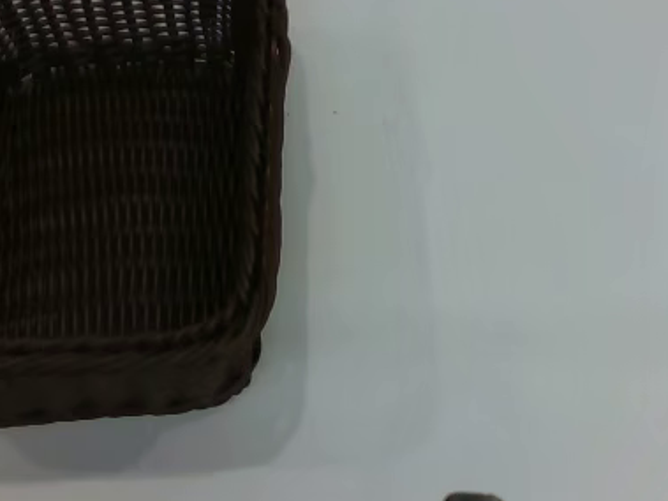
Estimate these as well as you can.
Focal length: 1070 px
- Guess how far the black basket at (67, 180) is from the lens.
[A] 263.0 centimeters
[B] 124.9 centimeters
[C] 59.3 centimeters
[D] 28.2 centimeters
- C
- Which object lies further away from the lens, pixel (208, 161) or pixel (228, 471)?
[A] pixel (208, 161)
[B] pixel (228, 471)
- A
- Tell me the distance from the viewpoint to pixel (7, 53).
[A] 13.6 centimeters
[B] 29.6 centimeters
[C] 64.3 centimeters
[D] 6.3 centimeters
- C
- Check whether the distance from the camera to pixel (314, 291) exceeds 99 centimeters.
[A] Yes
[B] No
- B
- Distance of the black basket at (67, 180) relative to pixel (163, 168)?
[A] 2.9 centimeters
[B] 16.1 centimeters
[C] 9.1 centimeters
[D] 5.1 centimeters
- D
